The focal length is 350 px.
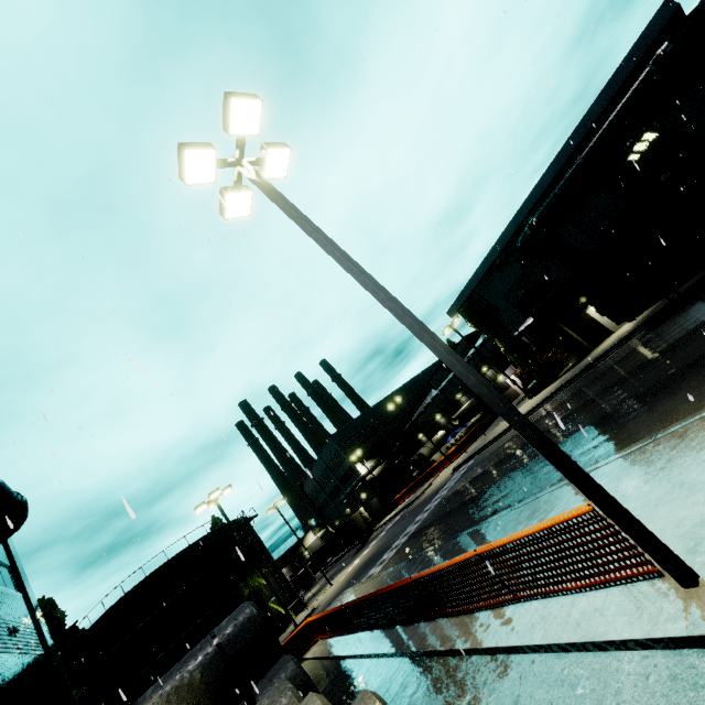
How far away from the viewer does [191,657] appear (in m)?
9.63

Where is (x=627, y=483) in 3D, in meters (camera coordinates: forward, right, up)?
(7.18, 5.60, -2.66)

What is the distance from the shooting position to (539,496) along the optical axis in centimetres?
1037

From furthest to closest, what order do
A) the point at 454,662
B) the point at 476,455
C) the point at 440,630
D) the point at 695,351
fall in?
the point at 476,455 → the point at 695,351 → the point at 440,630 → the point at 454,662

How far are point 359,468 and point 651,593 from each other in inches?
2126

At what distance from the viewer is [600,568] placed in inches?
223

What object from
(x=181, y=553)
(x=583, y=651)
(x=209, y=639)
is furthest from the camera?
(x=181, y=553)

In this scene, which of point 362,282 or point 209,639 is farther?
point 209,639

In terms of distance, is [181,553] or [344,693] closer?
[344,693]

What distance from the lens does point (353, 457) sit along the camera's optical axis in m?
55.3

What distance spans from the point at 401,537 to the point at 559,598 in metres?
23.6

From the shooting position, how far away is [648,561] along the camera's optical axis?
464 cm

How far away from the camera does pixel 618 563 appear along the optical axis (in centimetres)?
499

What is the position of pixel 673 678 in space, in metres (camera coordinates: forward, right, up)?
(3.65, 3.33, -3.37)

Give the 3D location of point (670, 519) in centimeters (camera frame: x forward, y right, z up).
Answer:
(535, 482, -253)

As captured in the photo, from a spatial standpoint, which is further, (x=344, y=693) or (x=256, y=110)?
(x=344, y=693)

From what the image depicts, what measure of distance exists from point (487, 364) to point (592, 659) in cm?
4152

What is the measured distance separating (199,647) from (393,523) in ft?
109

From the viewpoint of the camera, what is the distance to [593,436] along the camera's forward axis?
11.9m

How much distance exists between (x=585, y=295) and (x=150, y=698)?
23.8 metres

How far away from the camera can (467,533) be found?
13.0 metres

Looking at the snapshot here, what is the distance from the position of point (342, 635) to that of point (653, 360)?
1688 cm

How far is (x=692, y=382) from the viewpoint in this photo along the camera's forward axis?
9.35m
